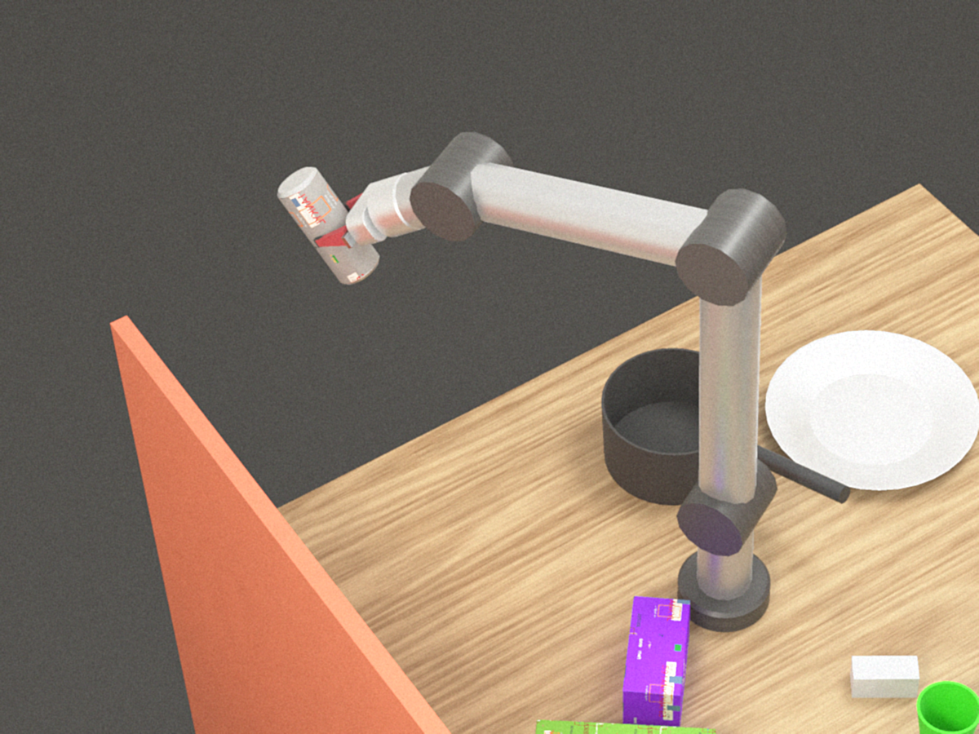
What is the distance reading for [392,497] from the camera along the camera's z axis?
3.227m

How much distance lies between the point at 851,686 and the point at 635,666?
251 millimetres

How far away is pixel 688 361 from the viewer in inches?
128.05

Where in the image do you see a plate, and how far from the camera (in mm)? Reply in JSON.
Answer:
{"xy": [873, 409], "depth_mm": 3286}

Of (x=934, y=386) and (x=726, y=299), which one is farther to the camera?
(x=934, y=386)

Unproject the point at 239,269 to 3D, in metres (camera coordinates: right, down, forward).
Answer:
(-0.407, -0.159, 4.393)

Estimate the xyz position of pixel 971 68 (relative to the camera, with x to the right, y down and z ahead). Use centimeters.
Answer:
(83.0, -51.5, 465.3)

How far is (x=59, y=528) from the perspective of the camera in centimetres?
404.0

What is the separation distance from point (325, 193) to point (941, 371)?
0.827 meters

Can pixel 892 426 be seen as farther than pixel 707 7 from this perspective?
No

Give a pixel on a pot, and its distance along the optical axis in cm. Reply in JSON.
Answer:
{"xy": [669, 431], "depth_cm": 327.6}

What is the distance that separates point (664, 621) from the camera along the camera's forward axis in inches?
118.11

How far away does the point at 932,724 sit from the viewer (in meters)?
2.960

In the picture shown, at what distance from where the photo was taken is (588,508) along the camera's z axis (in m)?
3.204

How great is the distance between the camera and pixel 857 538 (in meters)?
3.157

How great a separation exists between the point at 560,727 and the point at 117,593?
1214mm

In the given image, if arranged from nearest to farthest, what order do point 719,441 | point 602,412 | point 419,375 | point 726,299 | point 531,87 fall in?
point 726,299
point 719,441
point 602,412
point 419,375
point 531,87

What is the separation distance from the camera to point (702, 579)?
120.29 inches

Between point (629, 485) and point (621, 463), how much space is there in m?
0.033
